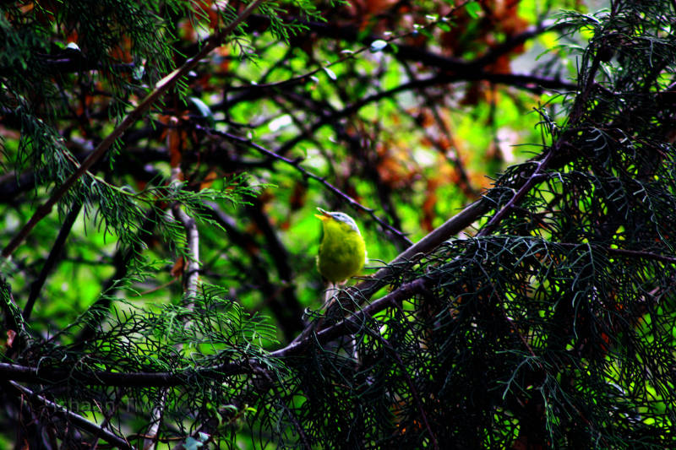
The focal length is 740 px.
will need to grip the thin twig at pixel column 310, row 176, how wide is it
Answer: 0.4 centimeters
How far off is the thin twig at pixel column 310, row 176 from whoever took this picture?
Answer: 64.1 centimeters
